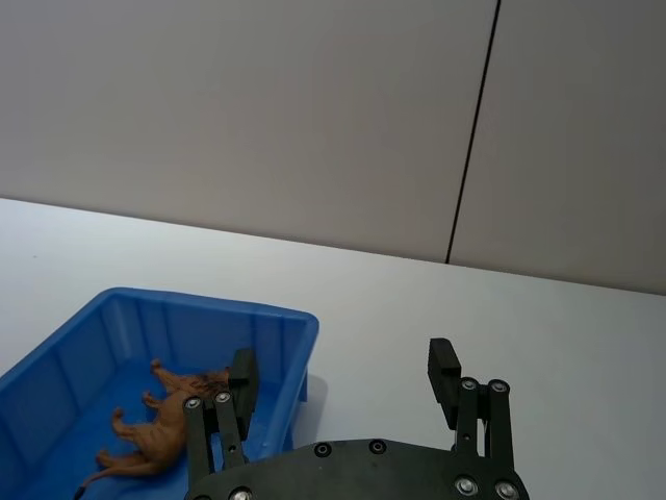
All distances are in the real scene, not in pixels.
| point (340, 471) → point (55, 400) length | 0.259 meters. |
| camera-to-point (545, 341) distance | 0.407 meters. |
| which farther point (55, 400) or point (266, 276) | Point (266, 276). |
| camera depth of point (504, 330) | 0.419 meters. |
| measured depth of point (474, 125) | 0.459 meters. |
| point (363, 184) camera depth | 0.514 meters. |
